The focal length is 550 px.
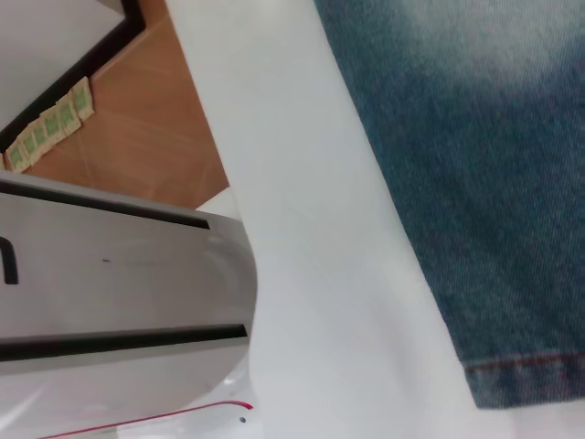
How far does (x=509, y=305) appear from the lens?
21.4 cm

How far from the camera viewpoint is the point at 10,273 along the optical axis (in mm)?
447

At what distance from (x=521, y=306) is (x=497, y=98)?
0.085 m

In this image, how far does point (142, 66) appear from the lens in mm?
1454

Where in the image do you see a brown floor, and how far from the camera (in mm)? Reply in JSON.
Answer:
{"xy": [155, 119], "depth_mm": 1409}

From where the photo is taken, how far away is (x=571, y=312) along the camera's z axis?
8.05 inches

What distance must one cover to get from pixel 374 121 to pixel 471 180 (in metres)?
0.052

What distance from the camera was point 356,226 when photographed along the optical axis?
252 mm

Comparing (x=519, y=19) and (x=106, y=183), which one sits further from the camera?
(x=106, y=183)

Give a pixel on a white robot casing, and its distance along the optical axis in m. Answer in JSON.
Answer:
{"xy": [111, 302], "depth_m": 0.517}

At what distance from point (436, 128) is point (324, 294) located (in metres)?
0.089

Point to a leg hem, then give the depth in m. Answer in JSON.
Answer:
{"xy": [525, 370], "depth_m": 0.208}

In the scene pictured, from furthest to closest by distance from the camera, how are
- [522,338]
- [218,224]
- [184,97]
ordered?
[184,97], [218,224], [522,338]

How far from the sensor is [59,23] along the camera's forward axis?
53.77 inches

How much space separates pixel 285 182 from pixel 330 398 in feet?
0.341

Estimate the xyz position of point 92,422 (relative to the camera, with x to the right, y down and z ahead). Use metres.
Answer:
(-0.220, 0.216, 0.598)

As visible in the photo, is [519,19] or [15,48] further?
[15,48]

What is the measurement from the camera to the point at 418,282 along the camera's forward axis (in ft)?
0.770

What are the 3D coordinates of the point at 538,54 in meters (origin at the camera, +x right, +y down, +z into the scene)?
(0.096, -0.066, 0.223)

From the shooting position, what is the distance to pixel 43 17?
4.376 feet
